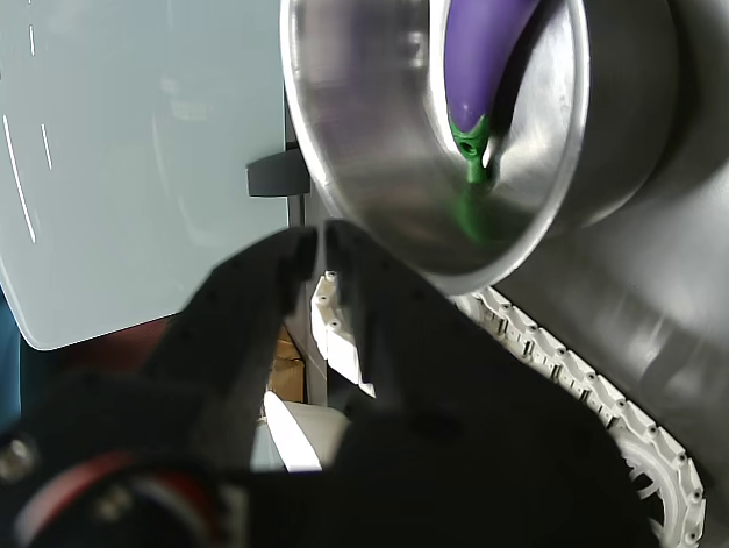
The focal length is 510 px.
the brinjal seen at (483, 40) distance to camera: 0.232 meters.
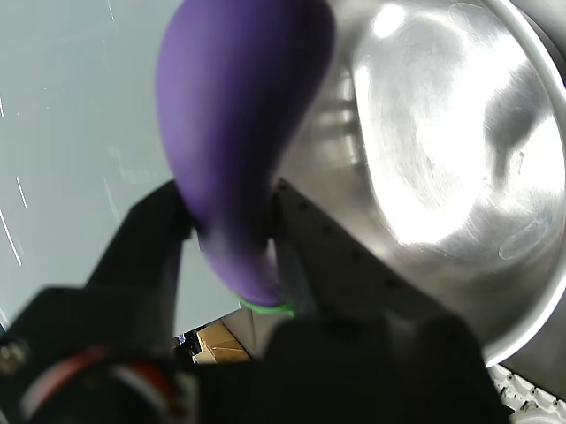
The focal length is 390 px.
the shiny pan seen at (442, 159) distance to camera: 0.229 meters.
